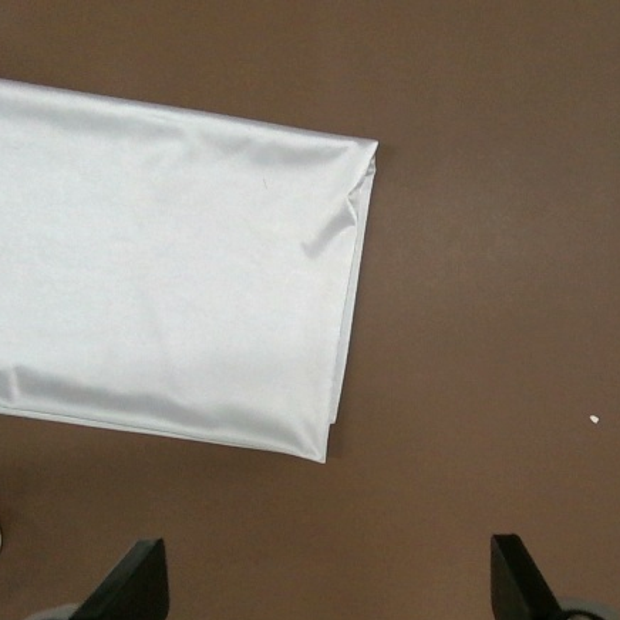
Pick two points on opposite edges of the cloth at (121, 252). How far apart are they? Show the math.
True size ≈ 34.8 cm
Endpoints: (95, 426), (144, 104)
Size in pixels = √((144 − 95)² + (426 − 104)²) = 326 px
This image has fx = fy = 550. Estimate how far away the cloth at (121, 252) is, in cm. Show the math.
Distance = focal length × true size ÷ size in pixels = 550 × 34.8 ÷ 326 = 58.7 cm
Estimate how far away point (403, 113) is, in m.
0.585
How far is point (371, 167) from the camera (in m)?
0.582
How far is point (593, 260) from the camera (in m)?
0.605
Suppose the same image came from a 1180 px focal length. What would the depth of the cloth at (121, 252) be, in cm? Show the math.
Distance = focal length × true size ÷ size in pixels = 1180 × 34.8 ÷ 326 = 126.0 cm
